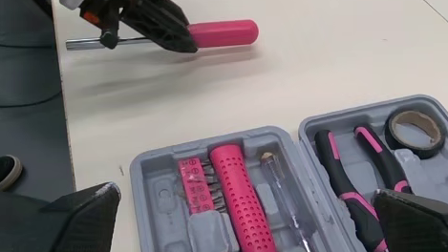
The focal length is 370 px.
If the camera rolled a half turn around its lens axis, which side of the image would the tape roll be on, left or right?
1) right 2) left
Answer:
2
The tape roll sits toward which compass direction, west or east, if this photo was taken with the camera level and looking south?
1) west 2) east
Answer:
1
